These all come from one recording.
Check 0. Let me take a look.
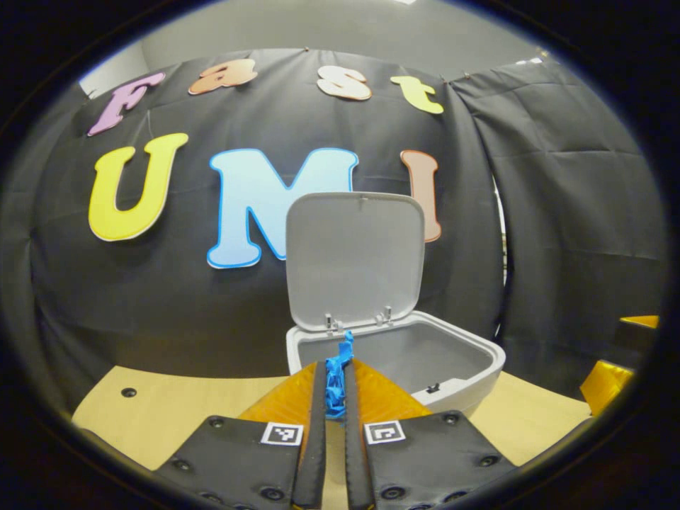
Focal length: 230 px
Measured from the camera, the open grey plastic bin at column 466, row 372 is 24.0cm away.
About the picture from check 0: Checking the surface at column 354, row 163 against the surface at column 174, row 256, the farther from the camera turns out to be the surface at column 354, row 163.
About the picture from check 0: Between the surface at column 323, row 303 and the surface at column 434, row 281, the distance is 60.9cm.
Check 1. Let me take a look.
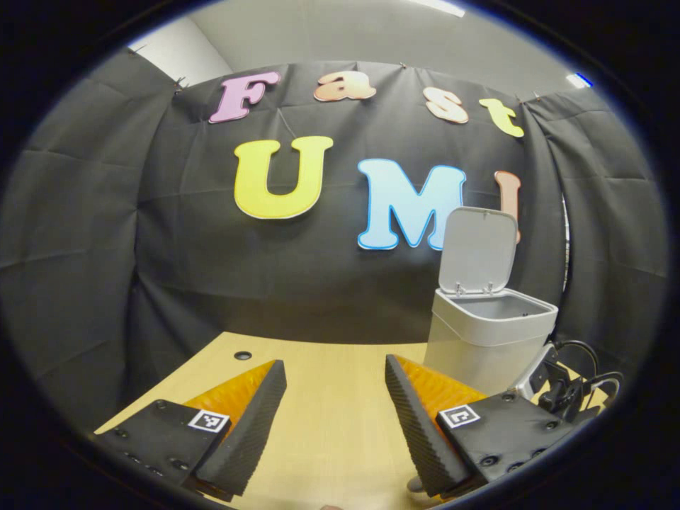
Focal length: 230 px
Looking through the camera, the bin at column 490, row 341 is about 29.2cm away.
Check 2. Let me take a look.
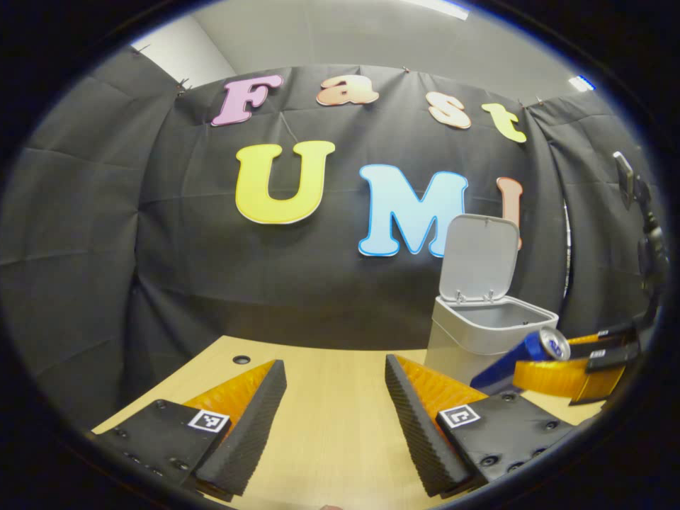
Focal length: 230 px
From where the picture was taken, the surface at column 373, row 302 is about 76.1cm away.
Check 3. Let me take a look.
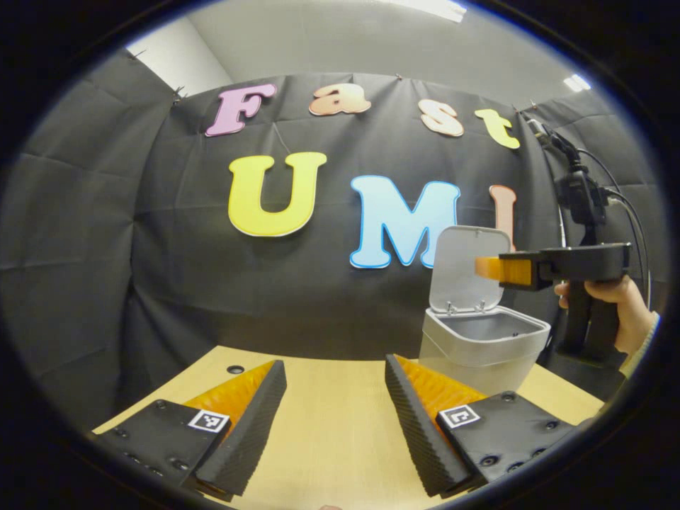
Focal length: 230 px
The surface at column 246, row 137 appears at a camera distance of 77.5cm.
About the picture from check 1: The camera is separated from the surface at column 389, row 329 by 77.4cm.
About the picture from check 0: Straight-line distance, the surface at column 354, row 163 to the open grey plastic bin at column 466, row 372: 67.4cm.
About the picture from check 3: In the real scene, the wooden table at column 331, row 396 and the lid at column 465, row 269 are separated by 50.6cm, point to point.
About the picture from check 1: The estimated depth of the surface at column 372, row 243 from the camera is 75.1cm.
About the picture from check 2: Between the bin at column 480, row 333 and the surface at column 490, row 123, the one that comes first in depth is the bin at column 480, row 333.
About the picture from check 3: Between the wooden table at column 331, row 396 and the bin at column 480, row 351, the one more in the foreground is the bin.
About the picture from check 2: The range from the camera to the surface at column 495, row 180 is 80.1cm.
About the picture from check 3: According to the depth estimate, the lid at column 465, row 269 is 49.3cm from the camera.
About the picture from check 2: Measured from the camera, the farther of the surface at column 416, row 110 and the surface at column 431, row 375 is the surface at column 416, row 110.
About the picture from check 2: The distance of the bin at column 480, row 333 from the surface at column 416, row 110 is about 103.3cm.
